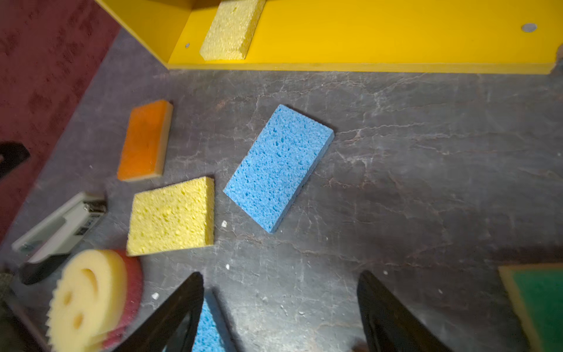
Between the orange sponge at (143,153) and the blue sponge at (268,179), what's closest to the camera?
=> The blue sponge.
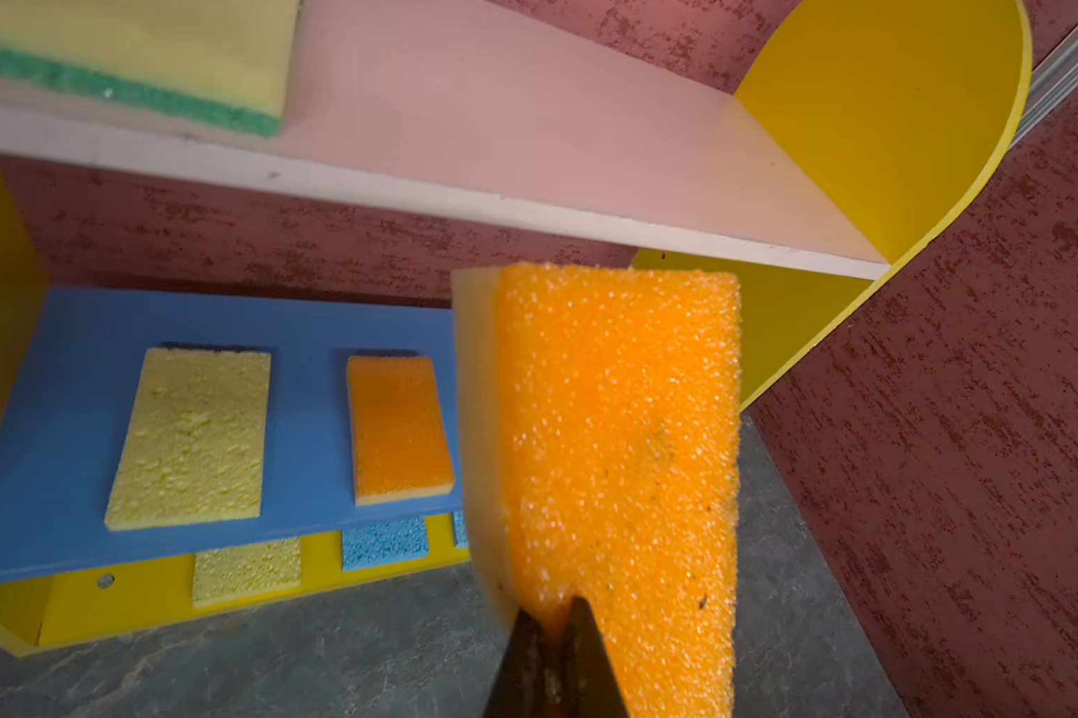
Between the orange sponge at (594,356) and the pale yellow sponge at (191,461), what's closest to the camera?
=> The orange sponge.
